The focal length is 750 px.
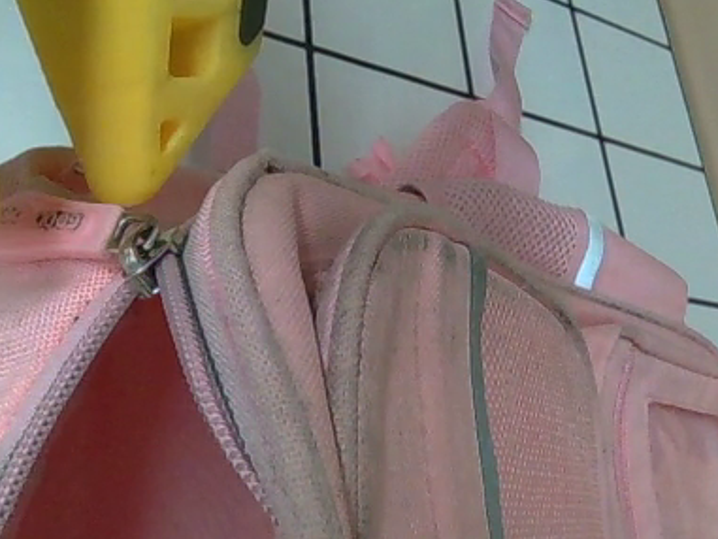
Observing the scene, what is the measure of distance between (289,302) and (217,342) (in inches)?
0.63

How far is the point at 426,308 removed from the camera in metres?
0.140

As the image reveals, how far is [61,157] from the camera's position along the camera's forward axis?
0.143 metres

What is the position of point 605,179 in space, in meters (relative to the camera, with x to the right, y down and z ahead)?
(0.146, -0.052, 0.454)

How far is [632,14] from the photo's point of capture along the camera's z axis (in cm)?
54.6

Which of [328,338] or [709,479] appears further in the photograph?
[709,479]

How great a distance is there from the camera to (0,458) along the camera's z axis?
4.37 inches

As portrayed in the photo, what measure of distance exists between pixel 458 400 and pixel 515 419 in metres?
0.028

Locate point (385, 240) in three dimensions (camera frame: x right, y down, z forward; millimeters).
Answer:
(5, -5, 137)

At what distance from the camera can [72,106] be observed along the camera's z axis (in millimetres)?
133

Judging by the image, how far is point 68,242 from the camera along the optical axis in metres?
0.125

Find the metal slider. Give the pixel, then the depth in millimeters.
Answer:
[140, 249], 121 millimeters

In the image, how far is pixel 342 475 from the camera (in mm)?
90

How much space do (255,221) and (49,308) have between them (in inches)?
1.49

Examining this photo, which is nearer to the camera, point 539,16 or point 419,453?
point 419,453

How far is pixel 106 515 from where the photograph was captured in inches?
6.08

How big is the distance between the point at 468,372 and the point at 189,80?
77 millimetres

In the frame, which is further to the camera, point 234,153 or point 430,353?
point 234,153
